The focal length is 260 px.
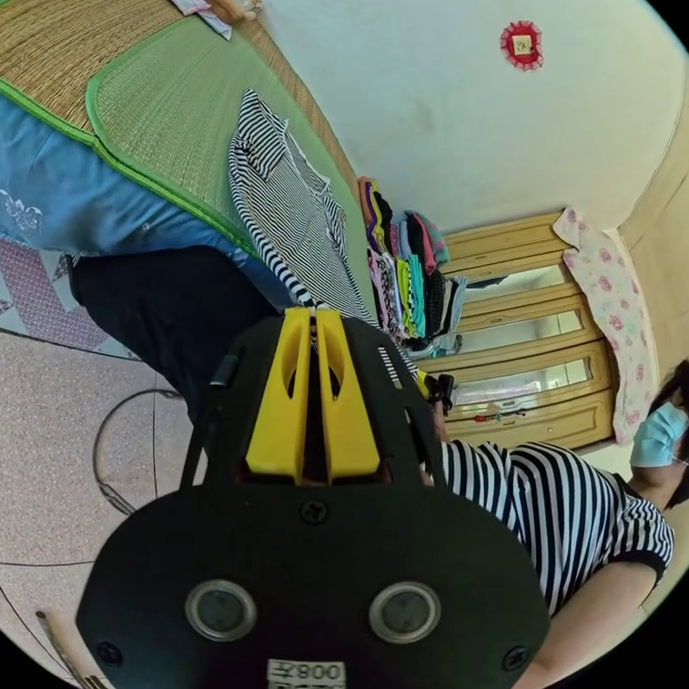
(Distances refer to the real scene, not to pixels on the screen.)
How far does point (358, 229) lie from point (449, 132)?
0.805m

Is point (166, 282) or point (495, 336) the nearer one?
point (166, 282)

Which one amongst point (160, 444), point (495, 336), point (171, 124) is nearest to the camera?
point (171, 124)

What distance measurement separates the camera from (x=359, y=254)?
42.51 inches

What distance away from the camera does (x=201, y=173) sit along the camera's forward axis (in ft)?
0.878

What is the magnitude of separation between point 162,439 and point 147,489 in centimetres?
17.7

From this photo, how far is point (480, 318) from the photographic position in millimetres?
1803

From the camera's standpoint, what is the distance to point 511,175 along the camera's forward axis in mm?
1306

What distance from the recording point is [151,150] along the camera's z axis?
0.187m

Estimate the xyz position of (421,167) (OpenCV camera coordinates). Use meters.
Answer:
(0.509, -1.066, 1.294)

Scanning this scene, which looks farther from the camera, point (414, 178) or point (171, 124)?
point (414, 178)

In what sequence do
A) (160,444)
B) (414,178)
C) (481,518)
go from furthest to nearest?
1. (414,178)
2. (160,444)
3. (481,518)

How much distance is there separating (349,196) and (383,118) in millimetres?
474

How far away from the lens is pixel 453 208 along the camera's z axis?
1.696 metres

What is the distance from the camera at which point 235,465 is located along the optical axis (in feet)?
0.197

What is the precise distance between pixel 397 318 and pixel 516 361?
1.179 metres

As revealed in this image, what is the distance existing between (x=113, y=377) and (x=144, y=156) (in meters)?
0.639

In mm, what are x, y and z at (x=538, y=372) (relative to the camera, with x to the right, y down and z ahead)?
(1439, 238, 1595)

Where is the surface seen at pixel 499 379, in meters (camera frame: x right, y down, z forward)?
(1.143, 0.272, 1.702)

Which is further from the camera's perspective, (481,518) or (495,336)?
(495,336)

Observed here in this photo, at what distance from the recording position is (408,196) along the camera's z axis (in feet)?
5.103

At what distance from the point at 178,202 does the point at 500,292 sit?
2.128 m

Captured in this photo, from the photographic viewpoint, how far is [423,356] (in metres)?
1.899
